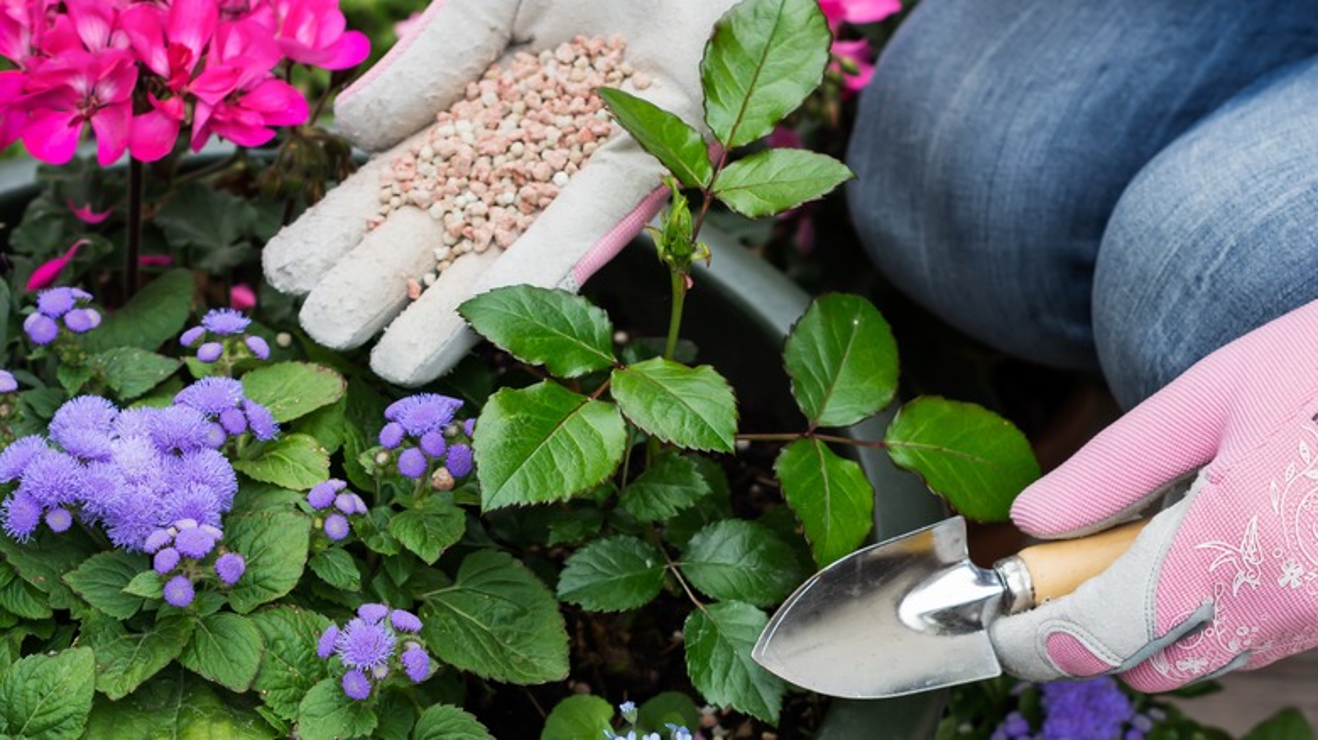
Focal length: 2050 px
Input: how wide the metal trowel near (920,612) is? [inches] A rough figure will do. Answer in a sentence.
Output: Side to side, the width of the metal trowel near (920,612) is about 3 in.
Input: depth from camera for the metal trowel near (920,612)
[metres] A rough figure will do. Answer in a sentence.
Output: Seen from the camera, the metal trowel near (920,612) lies at a depth of 0.89 m.
